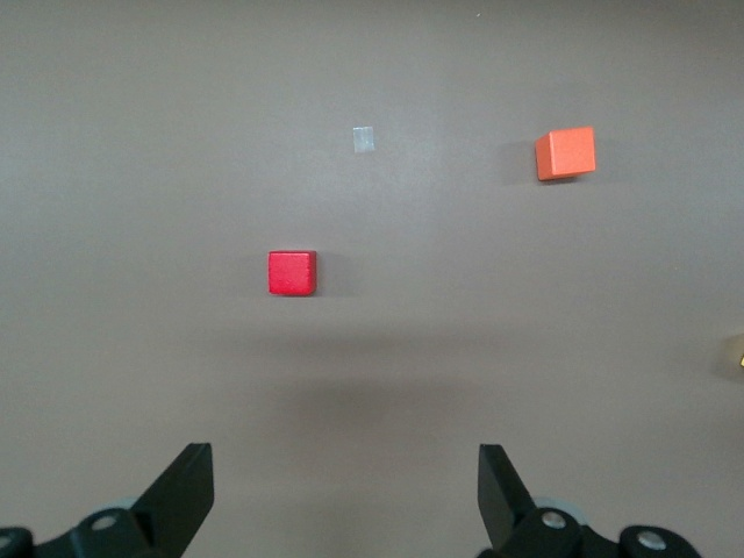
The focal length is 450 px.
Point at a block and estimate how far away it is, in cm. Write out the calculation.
Pixel: (564, 151)
Edges: (536, 156), (595, 150)
Apparent size = √((595 - 536)² + (156 - 150)²) = 59 px
Real size ≈ 6.4 cm
Depth = focal length × real size / apparent size = 450 × 6.4 / 59 = 48.8 cm
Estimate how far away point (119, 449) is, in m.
0.59
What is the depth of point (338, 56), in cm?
53.6
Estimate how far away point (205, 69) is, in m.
0.54
